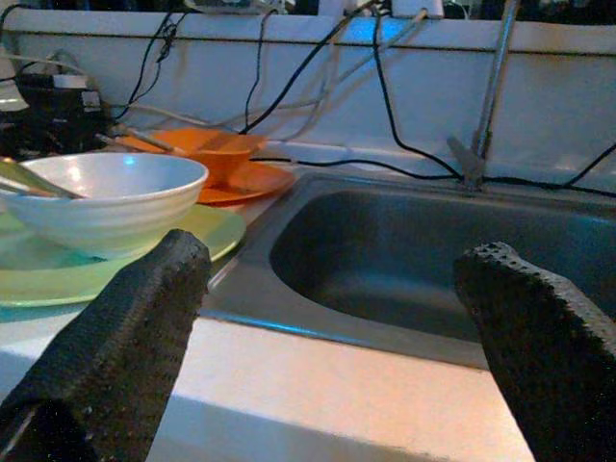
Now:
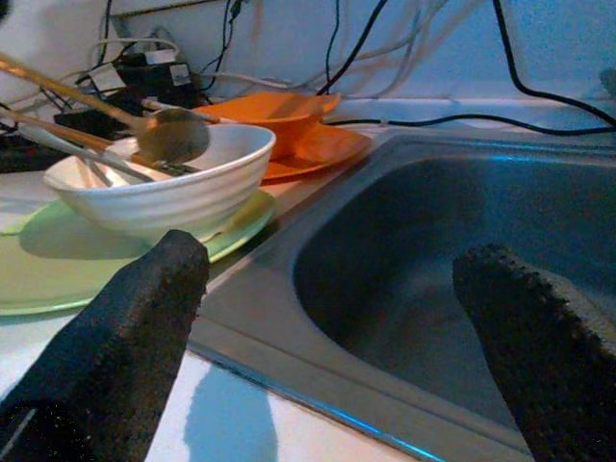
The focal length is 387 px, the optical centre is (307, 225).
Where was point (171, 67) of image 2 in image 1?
[83, 93]
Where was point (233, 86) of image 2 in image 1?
[149, 117]
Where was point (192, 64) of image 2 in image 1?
[102, 93]
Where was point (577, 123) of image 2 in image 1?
[432, 171]
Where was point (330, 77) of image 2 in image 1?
[250, 121]
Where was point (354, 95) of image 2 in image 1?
[267, 137]
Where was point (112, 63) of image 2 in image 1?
[12, 80]
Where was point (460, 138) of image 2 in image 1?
[357, 177]
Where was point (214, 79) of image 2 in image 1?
[126, 109]
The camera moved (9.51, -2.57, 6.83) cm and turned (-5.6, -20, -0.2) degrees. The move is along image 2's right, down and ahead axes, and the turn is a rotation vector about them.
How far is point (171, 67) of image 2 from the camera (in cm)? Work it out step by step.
In image 1: (83, 93)
Lens distortion: small
With the camera's turn undone = (83, 93) rotated by (5.6, 20, 0.2) degrees = (234, 68)
Parallax in x = 234 - 171 = 63 px
Pixels from centre = 234 - 307 = -73 px
Depth = (focal length × move right - pixels from centre × move ahead) / parallax = (387 × 9.51 - (-73) × 6.83) / 63 = (3680.37 - (-498.59)) / 63 = 4178.96 / 63 = 66.3 cm
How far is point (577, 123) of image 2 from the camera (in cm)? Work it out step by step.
In image 1: (432, 171)
Lens distortion: small
With the camera's turn undone = (432, 171) rotated by (5.6, 20, 0.2) degrees = (614, 117)
Parallax in x = 614 - 577 = 37 px
Pixels from centre = 614 - 307 = 307 px
Depth = (focal length × move right - pixels from centre × move ahead) / parallax = (387 × 9.51 - 307 × 6.83) / 37 = (3680.37 - 2096.81) / 37 = 1583.56 / 37 = 42.8 cm
